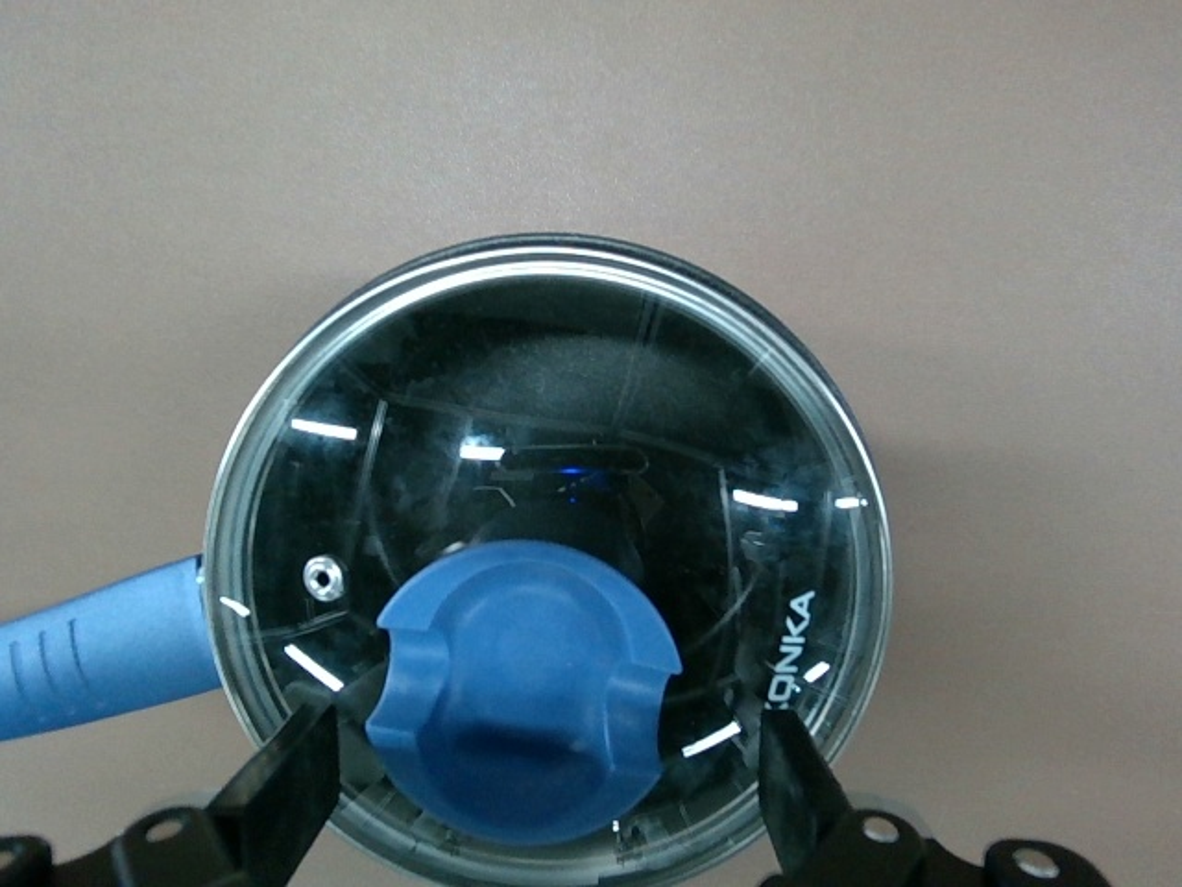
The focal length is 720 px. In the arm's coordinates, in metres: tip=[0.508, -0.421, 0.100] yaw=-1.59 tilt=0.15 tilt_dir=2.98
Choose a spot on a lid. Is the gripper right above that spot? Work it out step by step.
Lid: pixel (547, 507)
Spot straight below the gripper: (551, 722)
Gap right in the image: about 0.000 m
Gap up in the image: about 0.047 m
Image right, in the arm's axes = (cos(yaw), sin(yaw)) = (cos(-1.59), sin(-1.59)) = (-0.019, -1.000)
Image up, in the arm's axes = (-sin(yaw), cos(yaw)) = (1.000, -0.019)
Move = gap right * image right + gap up * image up = 0.000 * (-0.019, -1.000) + 0.047 * (1.000, -0.019) = (0.047, -0.001) m
Target = tip + move = (0.508, -0.421) + (0.047, -0.001) = (0.555, -0.422) m
Distance to move = sqrt(0.047^2 + (-0.001)^2) = 0.047 m
Lined up (within 0.02 m)? 0.047 >= 0.02, so no
